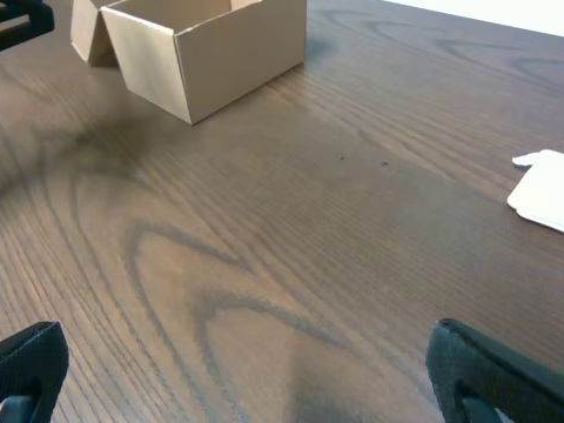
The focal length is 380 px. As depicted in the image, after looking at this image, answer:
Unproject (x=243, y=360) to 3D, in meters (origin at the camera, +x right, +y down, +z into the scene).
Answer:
(-0.023, 0.090, 0.229)

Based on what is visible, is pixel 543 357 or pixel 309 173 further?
pixel 309 173

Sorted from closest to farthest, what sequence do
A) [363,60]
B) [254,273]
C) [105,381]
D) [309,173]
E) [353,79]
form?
[105,381], [254,273], [309,173], [353,79], [363,60]

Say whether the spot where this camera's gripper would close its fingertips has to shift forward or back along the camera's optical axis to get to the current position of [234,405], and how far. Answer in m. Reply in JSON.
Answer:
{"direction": "forward", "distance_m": 0.117}

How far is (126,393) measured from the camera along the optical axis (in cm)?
21.5

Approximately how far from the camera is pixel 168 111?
42.4 centimetres

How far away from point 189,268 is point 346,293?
0.369 feet

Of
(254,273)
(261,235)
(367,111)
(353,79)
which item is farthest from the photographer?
(353,79)

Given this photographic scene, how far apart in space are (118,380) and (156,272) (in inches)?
3.10

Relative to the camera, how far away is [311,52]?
1.708ft

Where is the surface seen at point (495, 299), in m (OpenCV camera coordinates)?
(0.136, 0.056, 0.258)

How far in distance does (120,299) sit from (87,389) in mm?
62

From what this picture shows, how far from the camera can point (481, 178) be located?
33.9 cm

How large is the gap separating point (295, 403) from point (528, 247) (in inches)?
7.86

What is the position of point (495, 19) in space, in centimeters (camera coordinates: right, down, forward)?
(29.9, -27.1, 56.5)

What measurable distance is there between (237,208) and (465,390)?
0.25 meters

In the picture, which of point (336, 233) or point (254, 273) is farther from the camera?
point (336, 233)

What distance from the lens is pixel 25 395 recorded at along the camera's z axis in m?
0.08

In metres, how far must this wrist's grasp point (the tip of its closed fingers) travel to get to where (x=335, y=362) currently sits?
0.15

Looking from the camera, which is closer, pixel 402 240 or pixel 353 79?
pixel 402 240

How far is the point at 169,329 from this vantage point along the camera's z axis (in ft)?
0.80

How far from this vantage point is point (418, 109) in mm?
414

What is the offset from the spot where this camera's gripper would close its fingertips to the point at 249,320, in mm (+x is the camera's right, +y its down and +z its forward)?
(-12, 36, 154)

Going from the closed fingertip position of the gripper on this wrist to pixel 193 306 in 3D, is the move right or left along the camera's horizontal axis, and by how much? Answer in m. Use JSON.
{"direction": "left", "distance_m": 0.051}

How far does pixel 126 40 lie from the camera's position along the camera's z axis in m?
0.40

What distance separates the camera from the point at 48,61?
1.775 ft

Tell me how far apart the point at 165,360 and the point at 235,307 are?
5.5cm
